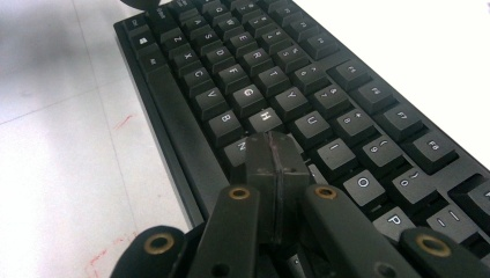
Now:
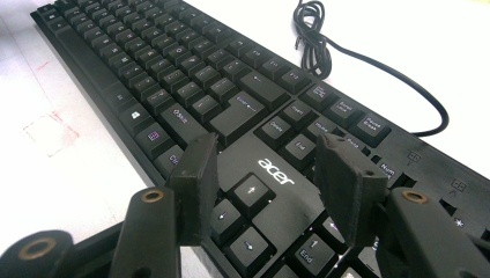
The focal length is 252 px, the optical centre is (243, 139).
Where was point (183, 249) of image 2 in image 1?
out of view
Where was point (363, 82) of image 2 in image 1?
out of view
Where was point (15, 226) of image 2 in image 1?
out of view
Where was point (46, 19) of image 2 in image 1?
[136, 44]
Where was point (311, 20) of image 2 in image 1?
out of view
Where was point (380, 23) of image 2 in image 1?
out of view
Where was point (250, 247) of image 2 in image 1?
out of view
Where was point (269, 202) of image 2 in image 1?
out of view
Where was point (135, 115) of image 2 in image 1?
out of view
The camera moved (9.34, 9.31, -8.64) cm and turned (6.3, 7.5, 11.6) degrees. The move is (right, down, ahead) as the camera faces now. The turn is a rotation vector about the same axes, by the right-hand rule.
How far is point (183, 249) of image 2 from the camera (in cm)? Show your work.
Match in image 1: out of view, so can't triangulate
Depth ≈ 13.0 cm
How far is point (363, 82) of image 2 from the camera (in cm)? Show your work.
Match in image 1: out of view, so can't triangulate
Depth ≈ 20.0 cm
